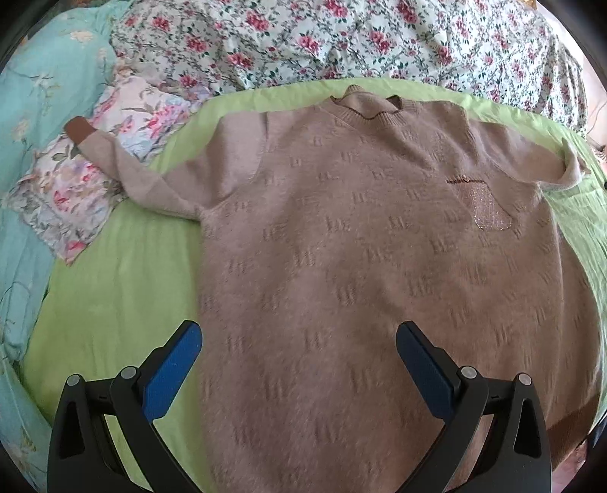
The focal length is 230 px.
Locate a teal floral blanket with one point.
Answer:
(34, 94)

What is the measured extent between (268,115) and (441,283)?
1.205 feet

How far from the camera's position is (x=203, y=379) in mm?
186

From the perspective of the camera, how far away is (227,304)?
219mm

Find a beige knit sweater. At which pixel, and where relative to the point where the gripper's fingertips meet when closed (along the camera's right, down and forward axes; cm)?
[359,266], offset (5.6, -2.5, 7.9)

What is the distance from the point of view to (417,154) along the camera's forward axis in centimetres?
26.4

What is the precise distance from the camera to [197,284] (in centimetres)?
24.0

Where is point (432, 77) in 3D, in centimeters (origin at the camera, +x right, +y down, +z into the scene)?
(29.6, -39.6, 34.5)

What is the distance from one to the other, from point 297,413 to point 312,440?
2.7cm

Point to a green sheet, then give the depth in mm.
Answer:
[125, 288], 263 mm

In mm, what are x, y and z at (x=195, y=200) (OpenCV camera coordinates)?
(-150, -79, 309)

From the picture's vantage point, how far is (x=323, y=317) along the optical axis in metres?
0.19

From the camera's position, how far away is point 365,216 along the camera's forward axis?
0.777 feet

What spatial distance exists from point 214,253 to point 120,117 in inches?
15.57

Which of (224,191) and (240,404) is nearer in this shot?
(240,404)

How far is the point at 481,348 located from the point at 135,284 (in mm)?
393

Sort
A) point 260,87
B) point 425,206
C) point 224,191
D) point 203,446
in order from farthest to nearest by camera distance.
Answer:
point 260,87 > point 224,191 > point 425,206 > point 203,446

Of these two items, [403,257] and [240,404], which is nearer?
[240,404]

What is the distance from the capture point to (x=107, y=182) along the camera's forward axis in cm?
31.0

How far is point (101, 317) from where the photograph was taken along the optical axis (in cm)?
23.8

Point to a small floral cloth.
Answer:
(76, 197)
